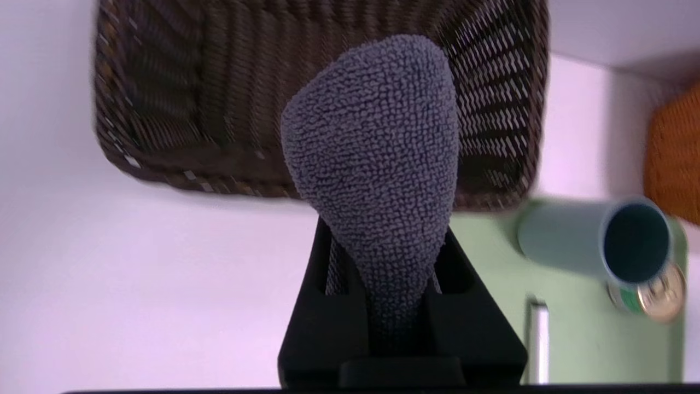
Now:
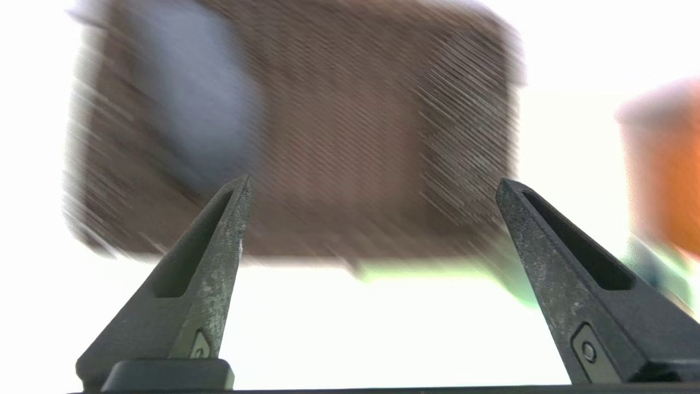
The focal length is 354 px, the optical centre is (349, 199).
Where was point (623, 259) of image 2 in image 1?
hidden
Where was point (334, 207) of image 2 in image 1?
hidden
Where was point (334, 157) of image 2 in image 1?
hidden
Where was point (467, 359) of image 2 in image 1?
hidden
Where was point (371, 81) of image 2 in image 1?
hidden
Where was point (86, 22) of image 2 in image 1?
out of view
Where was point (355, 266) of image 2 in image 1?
hidden
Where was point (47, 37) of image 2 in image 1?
out of view
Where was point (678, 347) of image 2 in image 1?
on the gripper
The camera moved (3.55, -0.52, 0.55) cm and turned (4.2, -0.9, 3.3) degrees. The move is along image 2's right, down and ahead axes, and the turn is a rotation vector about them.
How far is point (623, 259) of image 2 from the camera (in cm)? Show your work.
In image 1: hidden, so can't triangulate
Depth ≈ 39.7 cm
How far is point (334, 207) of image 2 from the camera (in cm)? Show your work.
In image 1: hidden, so can't triangulate
Depth ≈ 33.4 cm
